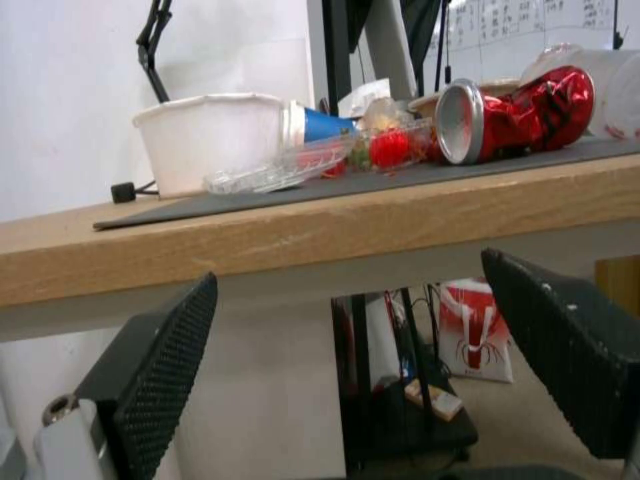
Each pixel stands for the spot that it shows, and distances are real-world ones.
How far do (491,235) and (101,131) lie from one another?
90.9 centimetres

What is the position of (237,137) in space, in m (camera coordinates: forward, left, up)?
(0.424, 0.110, 0.107)

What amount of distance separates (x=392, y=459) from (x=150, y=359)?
1.121 metres

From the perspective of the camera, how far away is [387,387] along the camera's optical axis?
1.238 m

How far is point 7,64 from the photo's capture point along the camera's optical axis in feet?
2.487

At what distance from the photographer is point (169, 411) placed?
8.9cm

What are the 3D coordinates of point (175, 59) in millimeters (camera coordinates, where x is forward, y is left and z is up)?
(762, 349, 333)

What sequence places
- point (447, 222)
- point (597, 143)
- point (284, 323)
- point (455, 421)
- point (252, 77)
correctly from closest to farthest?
point (447, 222)
point (597, 143)
point (252, 77)
point (284, 323)
point (455, 421)

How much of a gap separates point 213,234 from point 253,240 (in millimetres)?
19

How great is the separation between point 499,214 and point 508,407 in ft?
4.232

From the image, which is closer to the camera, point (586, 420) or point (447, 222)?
point (586, 420)

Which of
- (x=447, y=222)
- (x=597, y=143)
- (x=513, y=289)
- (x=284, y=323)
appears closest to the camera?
(x=513, y=289)

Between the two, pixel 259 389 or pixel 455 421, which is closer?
pixel 259 389

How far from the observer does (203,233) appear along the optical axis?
0.156m

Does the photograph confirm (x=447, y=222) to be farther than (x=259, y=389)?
No

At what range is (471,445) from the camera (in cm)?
100.0

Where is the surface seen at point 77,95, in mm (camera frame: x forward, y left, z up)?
(772, 591, 275)

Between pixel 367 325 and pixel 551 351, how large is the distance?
104.1cm

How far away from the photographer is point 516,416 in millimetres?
1160

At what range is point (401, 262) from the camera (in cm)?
17.0

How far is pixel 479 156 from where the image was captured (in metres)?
0.242

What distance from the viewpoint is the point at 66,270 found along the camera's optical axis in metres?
0.158

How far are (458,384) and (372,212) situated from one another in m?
1.388
